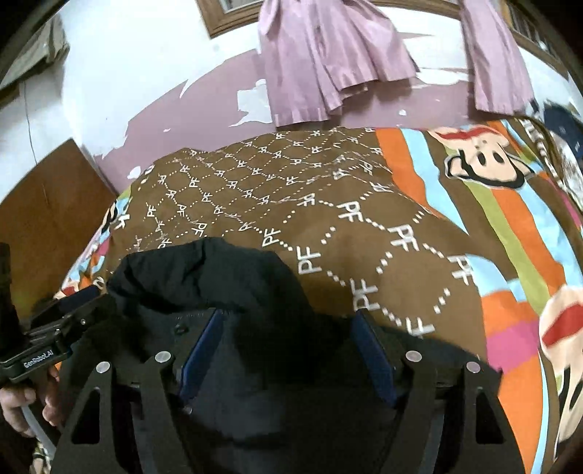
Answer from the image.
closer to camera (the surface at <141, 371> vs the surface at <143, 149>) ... The surface at <141, 371>
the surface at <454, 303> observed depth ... 15.9 centimetres
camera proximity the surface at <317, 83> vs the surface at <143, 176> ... The surface at <317, 83>
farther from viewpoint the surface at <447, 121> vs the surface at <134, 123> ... The surface at <134, 123>
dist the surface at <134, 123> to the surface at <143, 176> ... 34.8 centimetres
